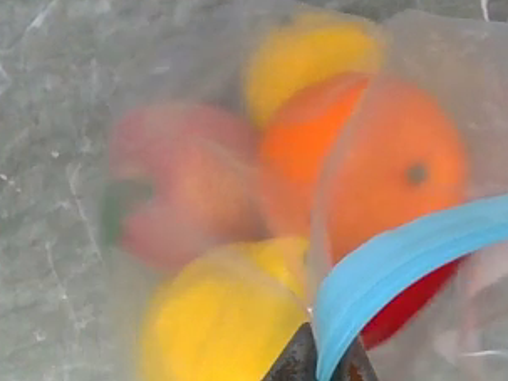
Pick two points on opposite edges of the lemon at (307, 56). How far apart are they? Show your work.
Actual size ~ 7.2 cm
Edges: (245, 88), (372, 25)
Apparent size = sqrt((372 - 245)**2 + (88 - 25)**2) = 142 px
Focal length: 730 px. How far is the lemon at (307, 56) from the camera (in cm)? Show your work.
Distance = focal length * actual size / apparent size = 730 * 7.2 / 142 = 37.0 cm
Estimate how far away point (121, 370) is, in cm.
36.8
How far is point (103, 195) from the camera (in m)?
0.358
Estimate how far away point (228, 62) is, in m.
0.362
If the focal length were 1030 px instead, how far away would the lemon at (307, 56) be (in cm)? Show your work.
Distance = focal length * actual size / apparent size = 1030 * 7.2 / 142 = 52.2 cm
